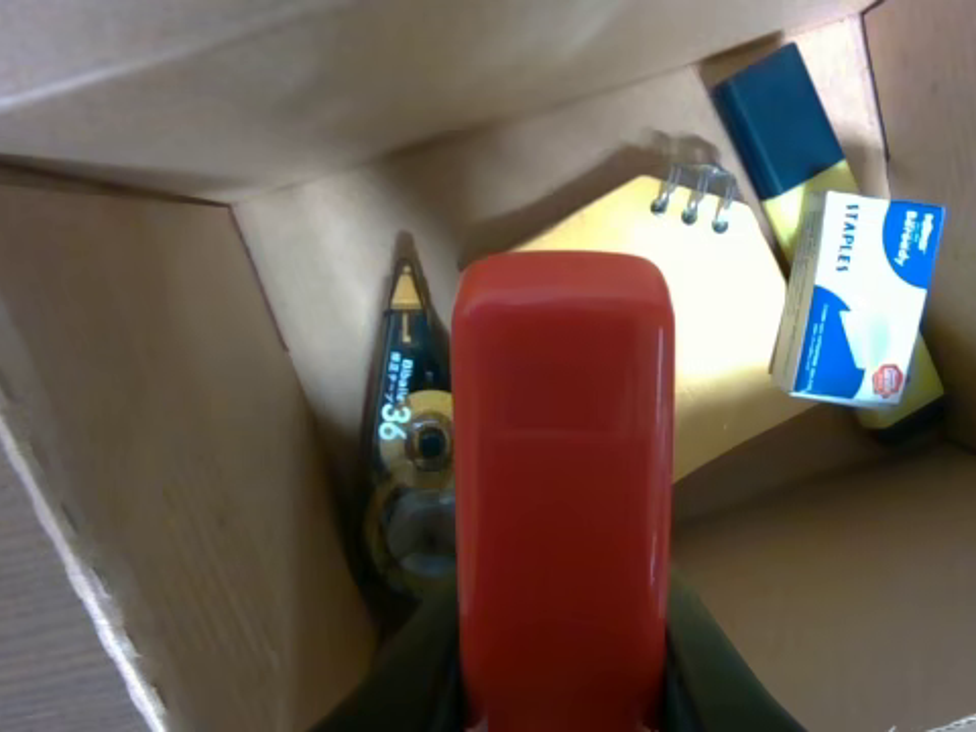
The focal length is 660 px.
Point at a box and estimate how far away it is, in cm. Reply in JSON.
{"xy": [871, 236], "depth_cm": 16.2}
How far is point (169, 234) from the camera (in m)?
0.14
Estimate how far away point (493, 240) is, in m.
0.18
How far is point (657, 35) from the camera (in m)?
0.14
